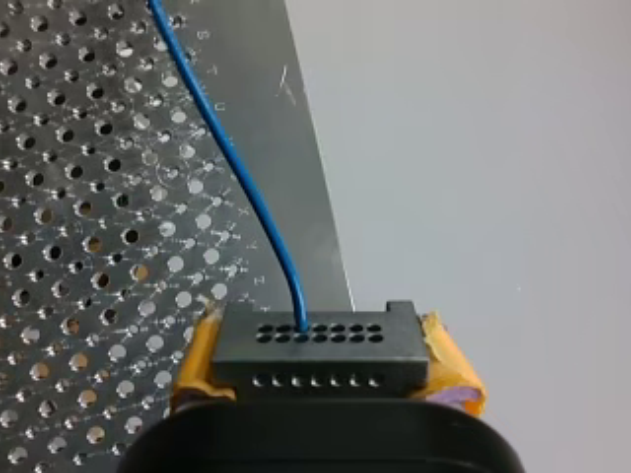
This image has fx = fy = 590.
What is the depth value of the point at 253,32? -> 33.7cm
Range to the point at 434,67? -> 36.2cm
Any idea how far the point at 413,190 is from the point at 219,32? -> 14.3cm
